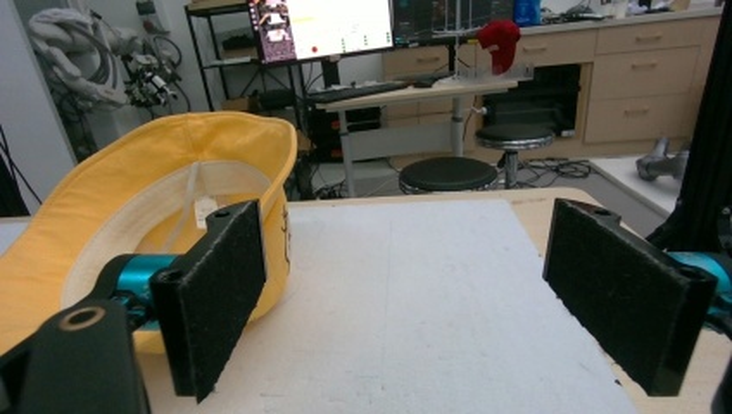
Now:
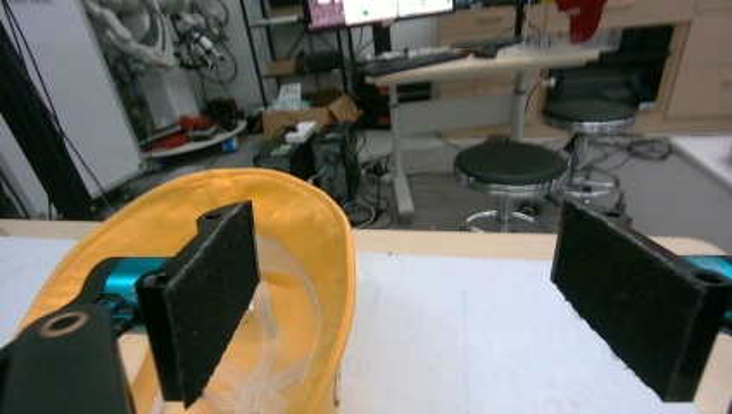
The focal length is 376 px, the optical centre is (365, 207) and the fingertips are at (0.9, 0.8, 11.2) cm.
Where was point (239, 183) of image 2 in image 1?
[210, 122]
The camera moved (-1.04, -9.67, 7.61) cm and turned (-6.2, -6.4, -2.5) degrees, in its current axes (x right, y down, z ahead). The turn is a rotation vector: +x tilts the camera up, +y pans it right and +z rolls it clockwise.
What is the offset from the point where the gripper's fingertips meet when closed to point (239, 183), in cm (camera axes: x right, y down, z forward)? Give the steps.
In image 1: (210, 122)
Lens distortion: small
Corrected for the turn = (210, 122) rotated by (6.2, 6.4, 2.5) degrees = (258, 76)
Parallax in y = 76 − 183 = -107 px
Pixels from centre = 76 − 207 = -131 px
Depth = (focal length × move down − pixels from centre × move ahead) / parallax = (376 × (-9.67) − (-131) × 7.61) / (-107) = (-3635.92 − (-996.91)) / (-107) = -2639.01 / (-107) = 24.7 cm
Right of the camera = (x − centre x) × depth / focal length = (239 − 365) × 24.7 / 376 = -8.3 cm
Down from the camera = (y − centre y) × depth / focal length = (183 − 207) × 24.7 / 376 = -1.6 cm
From the fingertips = (right, down, depth) − fingertips = (-8.3, -1.6, 24.7) − (0.9, 0.8, 11.2) = (-9.2, -2.4, 13.5) cm
Would closing now pinch that exact spot? no
